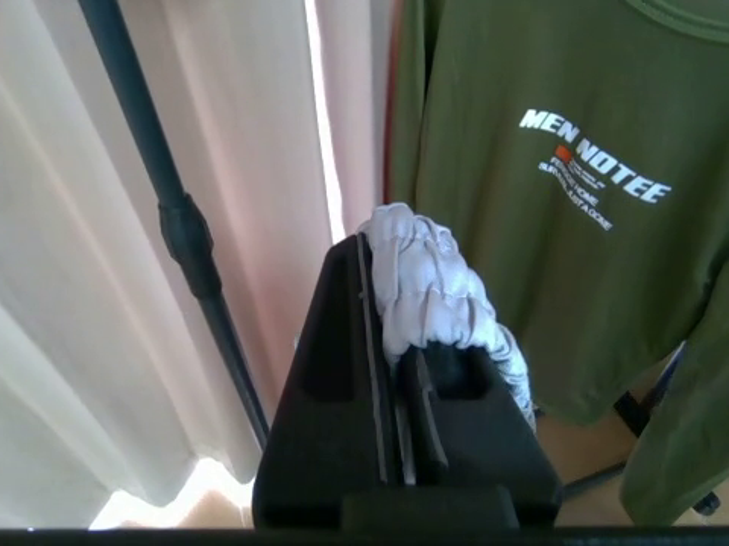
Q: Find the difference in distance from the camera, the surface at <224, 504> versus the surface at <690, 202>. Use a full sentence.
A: From the camera, the surface at <224, 504> is more distant than the surface at <690, 202> by 633 millimetres.
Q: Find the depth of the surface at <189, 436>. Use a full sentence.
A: The z-distance from the camera to the surface at <189, 436> is 996 millimetres.
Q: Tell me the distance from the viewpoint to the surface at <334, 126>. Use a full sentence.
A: The photo places the surface at <334, 126> at a depth of 514 millimetres.
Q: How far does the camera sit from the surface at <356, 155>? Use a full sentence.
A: The photo places the surface at <356, 155> at a depth of 541 millimetres.
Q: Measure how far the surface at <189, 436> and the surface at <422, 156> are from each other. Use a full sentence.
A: The Euclidean distance from the surface at <189, 436> to the surface at <422, 156> measures 774 millimetres.
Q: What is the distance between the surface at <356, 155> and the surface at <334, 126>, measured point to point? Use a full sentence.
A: The distance separating the surface at <356, 155> and the surface at <334, 126> is roughly 43 millimetres.
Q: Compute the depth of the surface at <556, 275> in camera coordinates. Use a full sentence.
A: Relative to the camera, the surface at <556, 275> sits at a depth of 561 millimetres.
